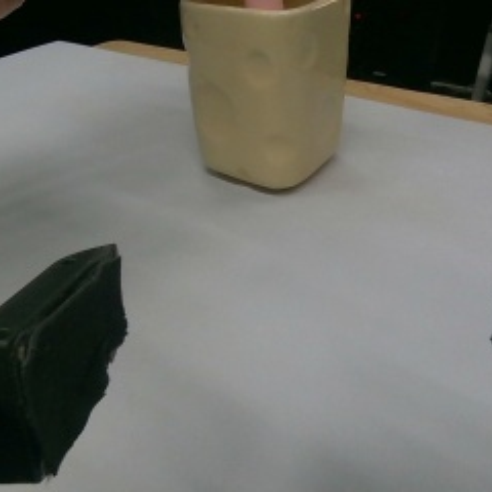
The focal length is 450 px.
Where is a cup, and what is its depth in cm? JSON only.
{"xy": [267, 93], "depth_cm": 24.7}
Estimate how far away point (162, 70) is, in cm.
50.4
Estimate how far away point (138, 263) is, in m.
0.246
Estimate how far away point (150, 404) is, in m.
0.179
